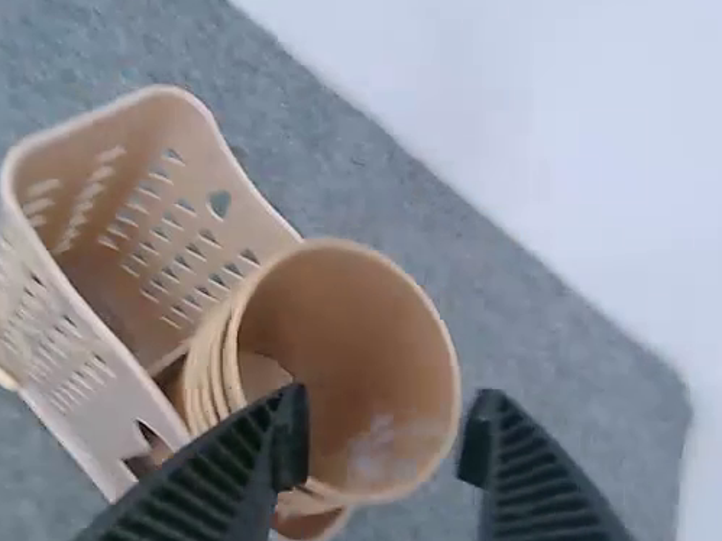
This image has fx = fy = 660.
> Report the depth value at the spot at pixel <171, 301>.
342 millimetres
> What distance separates the spot at pixel <430, 518> from the camera?
417 millimetres
> Depth of the spot at pixel <698, 515> from the viewer?
565 millimetres
> Is the spot at pixel <654, 366> at less than 300 millimetres from the camera?
nope
> Distance of the spot at pixel <39, 447> from the lens?
307 millimetres
> Give the depth of the spot at pixel <449, 472> relative to the camera.
437 millimetres
> Are the camera and the spot at pixel <466, 336> separated by more than 200 millimetres?
yep
